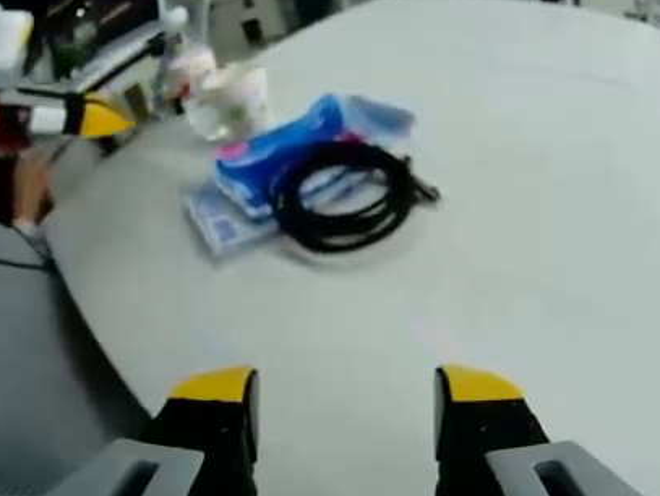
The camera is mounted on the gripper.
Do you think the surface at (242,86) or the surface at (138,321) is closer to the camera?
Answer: the surface at (138,321)
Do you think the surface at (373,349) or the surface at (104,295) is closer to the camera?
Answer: the surface at (373,349)
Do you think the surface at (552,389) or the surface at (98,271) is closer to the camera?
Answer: the surface at (552,389)
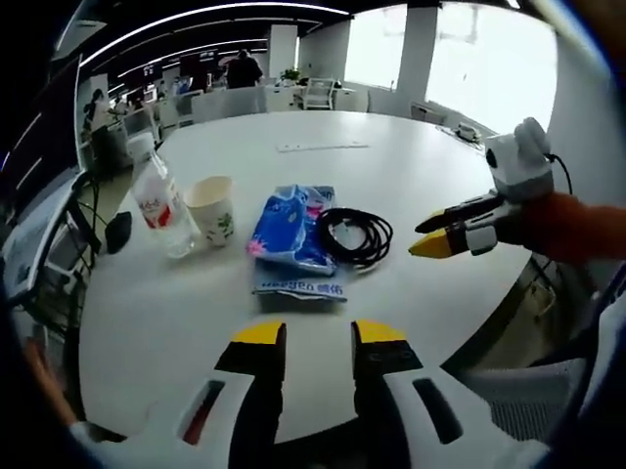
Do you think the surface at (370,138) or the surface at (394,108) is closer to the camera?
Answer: the surface at (370,138)
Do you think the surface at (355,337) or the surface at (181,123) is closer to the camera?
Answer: the surface at (355,337)
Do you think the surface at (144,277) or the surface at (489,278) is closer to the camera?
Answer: the surface at (144,277)
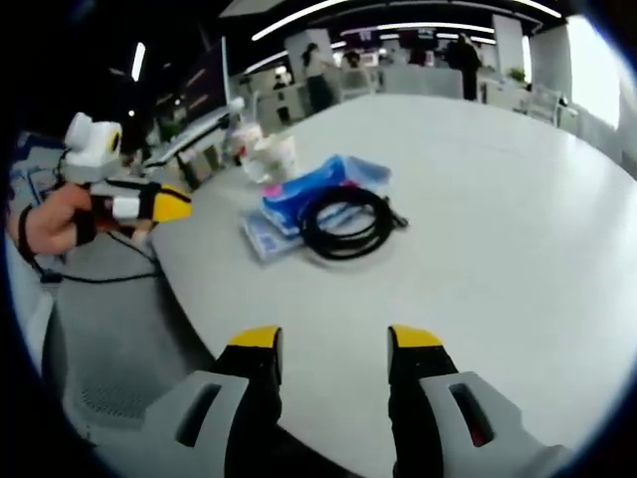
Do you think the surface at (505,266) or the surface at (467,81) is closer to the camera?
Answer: the surface at (505,266)
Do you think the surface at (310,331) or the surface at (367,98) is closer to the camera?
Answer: the surface at (310,331)
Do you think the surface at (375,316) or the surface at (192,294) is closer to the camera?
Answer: the surface at (375,316)
